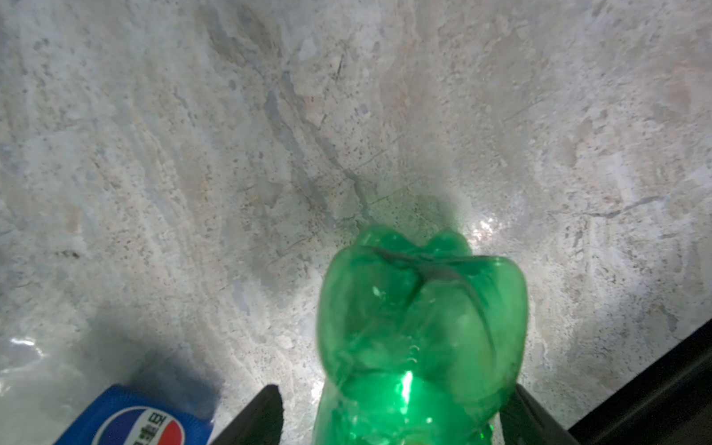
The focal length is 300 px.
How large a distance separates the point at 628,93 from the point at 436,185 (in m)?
0.077

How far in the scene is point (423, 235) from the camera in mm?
119

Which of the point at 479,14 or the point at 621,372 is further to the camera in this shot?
the point at 621,372

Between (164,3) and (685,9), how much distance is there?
0.582 ft

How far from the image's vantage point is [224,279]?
0.129 metres

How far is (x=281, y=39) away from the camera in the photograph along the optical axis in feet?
0.350

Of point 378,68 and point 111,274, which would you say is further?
point 111,274

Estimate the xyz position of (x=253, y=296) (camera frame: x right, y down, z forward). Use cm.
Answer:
(-4.2, 2.9, 13.0)

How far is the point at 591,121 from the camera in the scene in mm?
104

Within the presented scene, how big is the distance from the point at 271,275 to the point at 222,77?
0.070 m

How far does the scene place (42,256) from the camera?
13.2cm

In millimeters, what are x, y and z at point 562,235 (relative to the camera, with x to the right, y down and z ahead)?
(85, 5, 115)

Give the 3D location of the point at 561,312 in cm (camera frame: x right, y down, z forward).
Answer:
(9.1, 3.7, 12.2)

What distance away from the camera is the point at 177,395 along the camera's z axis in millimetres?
144

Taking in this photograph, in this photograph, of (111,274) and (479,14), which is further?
(111,274)

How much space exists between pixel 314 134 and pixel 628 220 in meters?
0.130

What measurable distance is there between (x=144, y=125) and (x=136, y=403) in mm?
98

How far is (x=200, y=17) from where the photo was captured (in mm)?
107

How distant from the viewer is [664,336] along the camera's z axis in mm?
122

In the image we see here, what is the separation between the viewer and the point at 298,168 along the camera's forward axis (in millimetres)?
117
